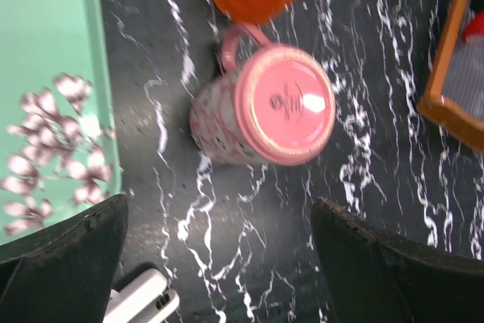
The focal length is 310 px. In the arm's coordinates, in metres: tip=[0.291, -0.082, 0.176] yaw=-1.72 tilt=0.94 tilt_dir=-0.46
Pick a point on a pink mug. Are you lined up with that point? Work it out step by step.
Pink mug: at (263, 111)
Going straight down, the gripper lands at: (156, 184)
Error right in the picture ≈ 0.051 m
Error up in the picture ≈ 0.055 m
Picture right, in the arm's axes = (cos(yaw), sin(yaw)) = (cos(-1.72), sin(-1.72)) = (-0.149, -0.989)
Picture up, in the arm's axes = (-sin(yaw), cos(yaw)) = (0.989, -0.149)
Move = error right × picture right + error up × picture up = 0.051 × (-0.149, -0.989) + 0.055 × (0.989, -0.149) = (0.047, -0.059) m
Target = tip + move = (0.291, -0.082) + (0.047, -0.059) = (0.338, -0.141) m
Length of the move = √(0.047² + (-0.059)²) = 0.075 m
Lined up (within 0.02 m)? 0.075 ≥ 0.02, so no
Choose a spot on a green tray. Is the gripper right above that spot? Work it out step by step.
Green tray: at (23, 155)
Going straight down, the gripper lands at: (156, 184)
Error right in the picture ≈ -0.110 m
Error up in the picture ≈ 0.026 m
Picture right, in the arm's axes = (cos(yaw), sin(yaw)) = (cos(-1.72), sin(-1.72)) = (-0.149, -0.989)
Picture up, in the arm's axes = (-sin(yaw), cos(yaw)) = (0.989, -0.149)
Move = error right × picture right + error up × picture up = -0.110 × (-0.149, -0.989) + 0.026 × (0.989, -0.149) = (0.042, 0.105) m
Target = tip + move = (0.291, -0.082) + (0.042, 0.105) = (0.333, 0.023) m
Length of the move = √(0.042² + 0.105²) = 0.113 m
Lined up (within 0.02 m)? 0.113 ≥ 0.02, so no
